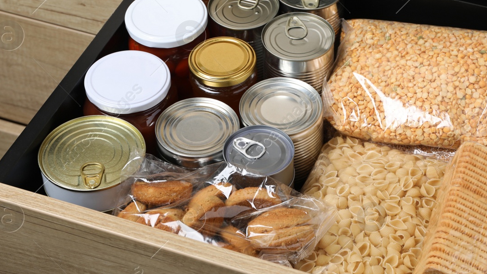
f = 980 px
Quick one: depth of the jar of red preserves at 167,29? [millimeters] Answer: 973 millimeters
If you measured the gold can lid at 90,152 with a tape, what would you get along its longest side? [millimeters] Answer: 98 millimeters
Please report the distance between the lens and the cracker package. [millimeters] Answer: 838 millimeters
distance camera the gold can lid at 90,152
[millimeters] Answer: 897 millimeters
